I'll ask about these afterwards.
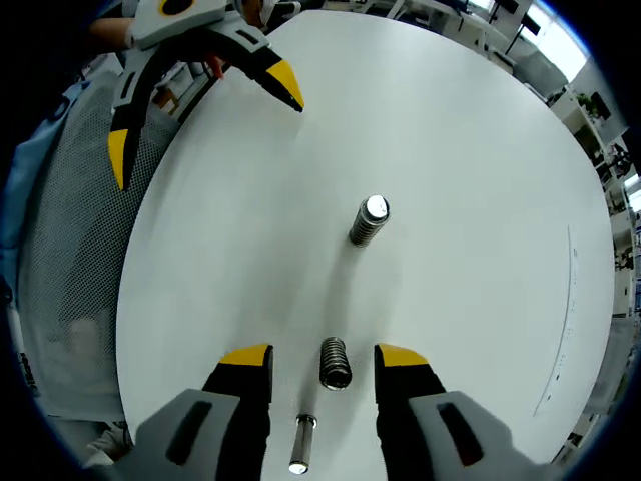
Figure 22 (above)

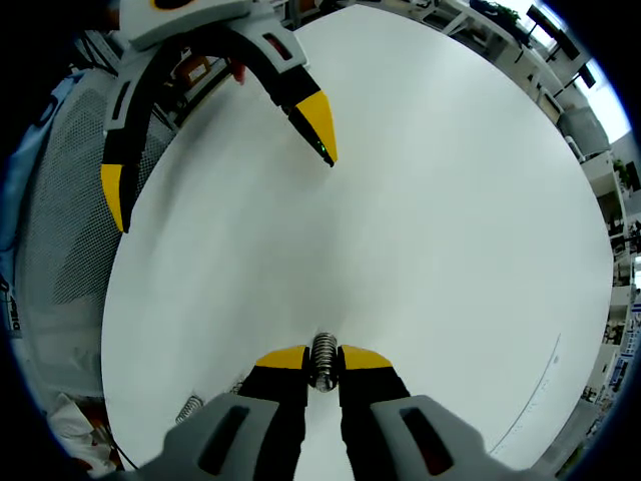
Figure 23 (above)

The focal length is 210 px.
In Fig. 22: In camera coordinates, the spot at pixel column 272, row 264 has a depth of 156 mm.
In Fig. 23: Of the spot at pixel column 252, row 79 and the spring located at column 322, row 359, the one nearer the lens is the spring located at column 322, row 359.
